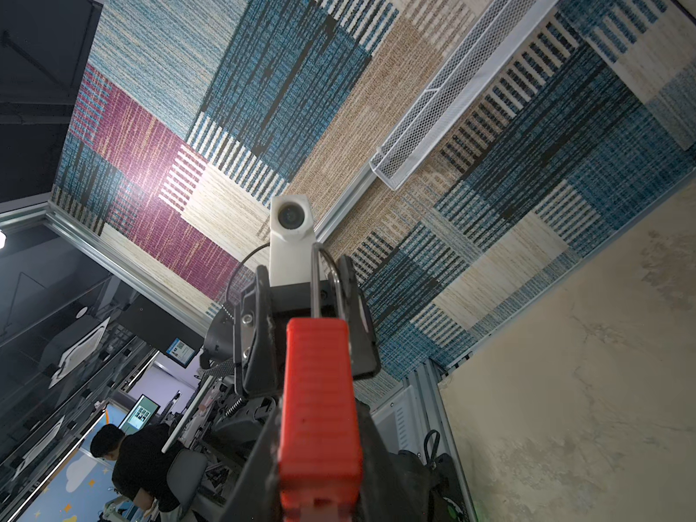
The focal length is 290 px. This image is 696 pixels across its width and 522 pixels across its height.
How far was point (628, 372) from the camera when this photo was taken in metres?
0.416

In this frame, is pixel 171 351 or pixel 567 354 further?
pixel 171 351

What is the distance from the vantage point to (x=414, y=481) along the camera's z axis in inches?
16.59

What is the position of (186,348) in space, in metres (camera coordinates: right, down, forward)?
(-0.482, 0.244, 0.833)

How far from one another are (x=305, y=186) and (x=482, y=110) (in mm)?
341

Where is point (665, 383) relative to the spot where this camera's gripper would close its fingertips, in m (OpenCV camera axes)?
(0.375, 0.083, 0.287)

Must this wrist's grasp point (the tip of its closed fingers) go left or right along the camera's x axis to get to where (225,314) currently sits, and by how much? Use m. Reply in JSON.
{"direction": "left", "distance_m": 0.114}

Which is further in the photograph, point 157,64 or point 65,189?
point 65,189

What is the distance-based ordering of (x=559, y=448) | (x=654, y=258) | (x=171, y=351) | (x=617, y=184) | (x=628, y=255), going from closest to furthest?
(x=559, y=448) < (x=654, y=258) < (x=628, y=255) < (x=617, y=184) < (x=171, y=351)

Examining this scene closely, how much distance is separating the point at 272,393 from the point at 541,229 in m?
0.615

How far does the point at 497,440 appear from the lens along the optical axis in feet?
1.619

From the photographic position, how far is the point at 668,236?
1.567 ft

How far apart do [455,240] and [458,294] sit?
0.388ft

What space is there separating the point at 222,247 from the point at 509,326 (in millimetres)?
617

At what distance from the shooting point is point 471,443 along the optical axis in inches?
20.68

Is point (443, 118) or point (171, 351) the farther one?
point (171, 351)

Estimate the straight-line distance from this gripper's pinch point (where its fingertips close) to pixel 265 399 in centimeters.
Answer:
26.1

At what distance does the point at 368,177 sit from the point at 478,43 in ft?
0.807

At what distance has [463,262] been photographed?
0.645 meters

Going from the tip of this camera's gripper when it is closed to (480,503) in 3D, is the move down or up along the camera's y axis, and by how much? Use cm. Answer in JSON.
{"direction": "down", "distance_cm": 28.4}

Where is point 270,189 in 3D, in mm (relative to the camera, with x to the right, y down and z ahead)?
(-163, -139, 592)

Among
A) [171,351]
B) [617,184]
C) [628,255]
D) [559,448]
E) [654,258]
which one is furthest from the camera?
[171,351]

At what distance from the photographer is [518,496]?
16.81 inches

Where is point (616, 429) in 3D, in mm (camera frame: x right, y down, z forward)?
(319, 190, 390)

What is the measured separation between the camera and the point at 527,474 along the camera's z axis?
0.434 meters

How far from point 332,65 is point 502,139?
12.86 inches

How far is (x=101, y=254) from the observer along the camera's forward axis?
635mm
